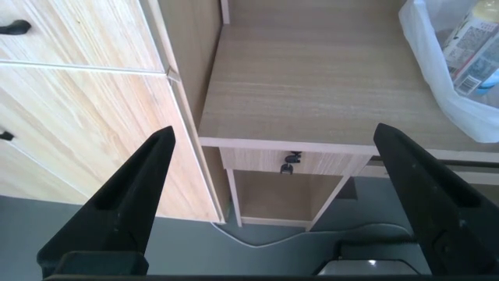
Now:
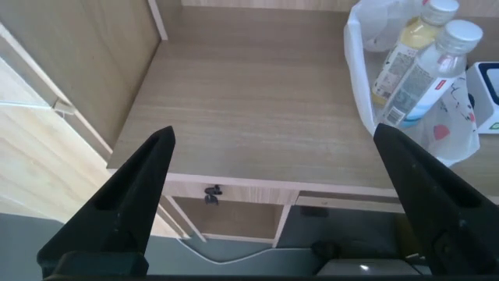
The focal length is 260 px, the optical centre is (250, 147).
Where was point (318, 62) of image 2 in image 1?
[375, 43]
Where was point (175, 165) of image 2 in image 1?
[262, 134]
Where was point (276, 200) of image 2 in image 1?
[342, 169]
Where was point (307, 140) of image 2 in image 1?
[380, 110]
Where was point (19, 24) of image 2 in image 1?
out of view
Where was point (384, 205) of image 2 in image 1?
hidden
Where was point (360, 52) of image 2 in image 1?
[431, 29]
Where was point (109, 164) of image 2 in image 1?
[200, 133]
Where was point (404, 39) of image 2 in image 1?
[477, 13]
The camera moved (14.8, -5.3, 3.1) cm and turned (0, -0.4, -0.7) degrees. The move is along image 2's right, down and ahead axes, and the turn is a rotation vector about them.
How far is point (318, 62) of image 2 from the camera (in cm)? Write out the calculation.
Match in image 1: (375, 43)
Lens distortion: small
With the camera's turn undone = (375, 43) rotated by (0, 0.4, 0.7) degrees = (379, 44)
Disparity in x = 379 - 318 = 61 px
Pixels from centre = 379 - 250 = 129 px
Depth = (focal length · move right - pixels from centre · move ahead) / disparity = (260 · 14.8 - 129 · 3.1) / 61 = (3848 - 399.9) / 61 = 3448.1 / 61 = 56.5 cm
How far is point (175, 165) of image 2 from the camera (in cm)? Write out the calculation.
Match in image 1: (262, 134)
Lens distortion: small
With the camera's turn undone = (262, 134) rotated by (0, 0.4, 0.7) degrees = (264, 134)
Disparity in x = 264 - 175 = 89 px
Pixels from centre = 264 - 250 = 14 px
Depth = (focal length · move right - pixels from centre · move ahead) / disparity = (260 · 14.8 - 14 · 3.1) / 89 = (3848 - 43.4) / 89 = 3804.6 / 89 = 42.7 cm
